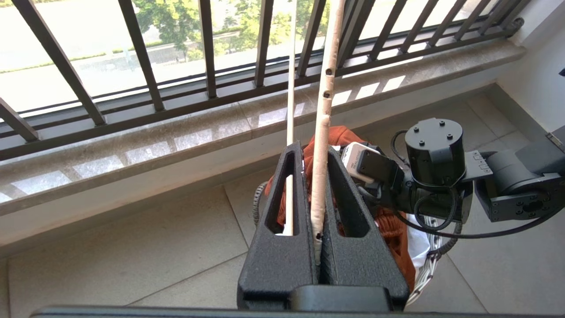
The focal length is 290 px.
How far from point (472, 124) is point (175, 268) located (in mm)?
1366

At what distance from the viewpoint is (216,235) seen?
899mm

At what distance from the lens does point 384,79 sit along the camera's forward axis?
945mm

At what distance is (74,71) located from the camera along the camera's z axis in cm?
46.6

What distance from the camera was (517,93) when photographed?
4.292 ft

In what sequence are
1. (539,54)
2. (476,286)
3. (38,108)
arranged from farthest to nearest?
(539,54)
(476,286)
(38,108)

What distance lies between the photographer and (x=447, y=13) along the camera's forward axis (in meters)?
0.933

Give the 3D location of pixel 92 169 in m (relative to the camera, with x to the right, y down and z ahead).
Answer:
(-0.441, 0.015, 0.658)

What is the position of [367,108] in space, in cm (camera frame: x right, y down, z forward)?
(29.5, -18.9, 99.8)

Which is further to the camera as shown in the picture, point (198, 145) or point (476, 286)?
point (476, 286)

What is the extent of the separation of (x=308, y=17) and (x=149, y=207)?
710 millimetres

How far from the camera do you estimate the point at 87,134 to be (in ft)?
2.078

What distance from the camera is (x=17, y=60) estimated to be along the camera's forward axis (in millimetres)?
477

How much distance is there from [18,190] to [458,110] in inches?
62.73

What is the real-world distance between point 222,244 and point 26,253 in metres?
0.524

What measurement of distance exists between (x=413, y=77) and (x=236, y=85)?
0.616 metres

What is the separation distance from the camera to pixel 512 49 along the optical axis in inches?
45.57

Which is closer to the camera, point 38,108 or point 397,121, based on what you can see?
point 38,108

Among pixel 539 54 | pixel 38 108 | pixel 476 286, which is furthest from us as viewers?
pixel 539 54

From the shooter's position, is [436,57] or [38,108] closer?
[38,108]

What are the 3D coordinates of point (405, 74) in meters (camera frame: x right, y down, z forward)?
(0.418, -0.302, 0.973)

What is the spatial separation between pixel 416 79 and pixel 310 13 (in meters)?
0.494

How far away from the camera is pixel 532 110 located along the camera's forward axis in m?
1.280
